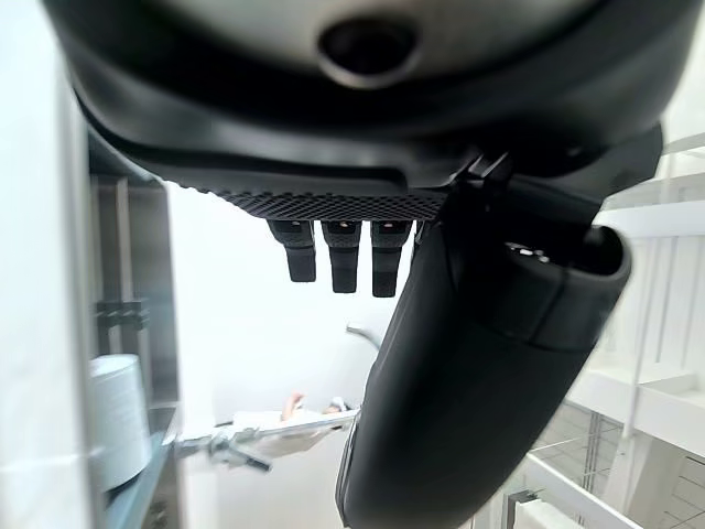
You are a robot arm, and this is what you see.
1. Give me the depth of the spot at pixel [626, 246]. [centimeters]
6.1 centimeters
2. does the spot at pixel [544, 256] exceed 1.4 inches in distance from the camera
yes
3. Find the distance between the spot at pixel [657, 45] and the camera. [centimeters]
4.1 centimeters
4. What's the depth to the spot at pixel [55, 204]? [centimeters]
18.6 centimeters
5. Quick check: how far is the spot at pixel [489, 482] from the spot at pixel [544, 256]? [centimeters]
5.6 centimeters
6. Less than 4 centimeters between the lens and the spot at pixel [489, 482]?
no
